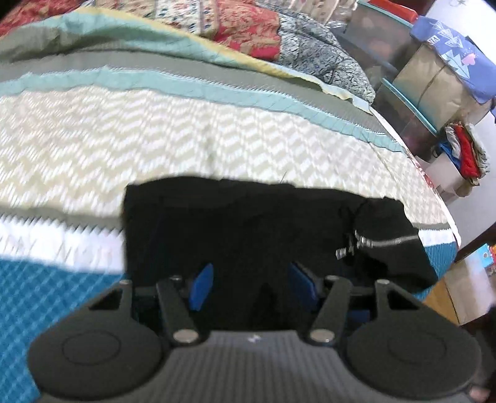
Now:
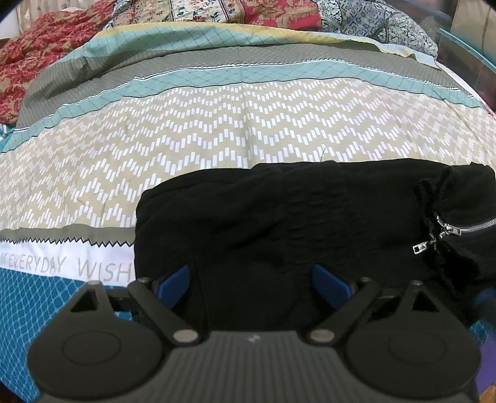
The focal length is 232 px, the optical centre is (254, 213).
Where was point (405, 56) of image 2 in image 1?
[343, 99]
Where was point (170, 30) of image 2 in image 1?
[148, 28]
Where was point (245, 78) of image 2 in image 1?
[207, 95]
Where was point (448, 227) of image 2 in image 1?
[363, 241]
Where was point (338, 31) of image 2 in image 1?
[290, 66]
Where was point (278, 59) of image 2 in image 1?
[236, 83]
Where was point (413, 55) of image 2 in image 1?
[350, 99]
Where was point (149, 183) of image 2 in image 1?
[125, 176]
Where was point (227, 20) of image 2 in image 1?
[200, 34]
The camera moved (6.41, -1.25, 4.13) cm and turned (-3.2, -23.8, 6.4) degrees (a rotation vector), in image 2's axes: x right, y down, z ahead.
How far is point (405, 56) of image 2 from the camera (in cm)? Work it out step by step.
Same point in image 1: (343, 99)
Lens distortion: too large to triangulate
Depth by eye ≈ 45.6 cm
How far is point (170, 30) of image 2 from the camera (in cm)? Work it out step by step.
Same point in image 1: (148, 28)
Lens distortion: too large to triangulate
Depth by eye ≈ 38.4 cm
